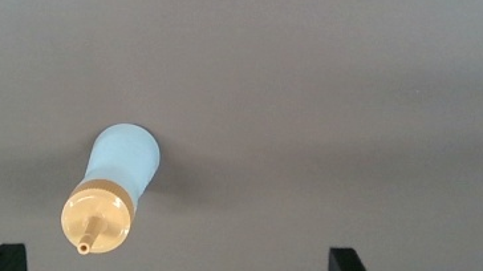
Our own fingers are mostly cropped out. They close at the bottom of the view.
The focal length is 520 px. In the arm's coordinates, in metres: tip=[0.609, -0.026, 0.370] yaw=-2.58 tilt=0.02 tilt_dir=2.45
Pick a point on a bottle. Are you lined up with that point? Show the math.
Bottle: pixel (98, 211)
Spot straight below the gripper: (199, 82)
Offset right in the picture ~ -0.074 m
Offset up in the picture ~ -0.073 m
Picture right, in the arm's axes = (cos(yaw), sin(yaw)) = (cos(-2.58), sin(-2.58)) = (-0.846, -0.533)
Picture up, in the arm's axes = (-sin(yaw), cos(yaw)) = (0.533, -0.846)
Move = offset right * picture right + offset up * picture up = -0.074 * (-0.846, -0.533) + (-0.073) * (0.533, -0.846) = (0.024, 0.101) m
Goal = tip + move = (0.609, -0.026) + (0.024, 0.101) = (0.633, 0.075) m
Length of the move = sqrt(0.024**2 + 0.101**2) = 0.104 m
Lined up (within 0.02 m)? 0.104 >= 0.02, so no
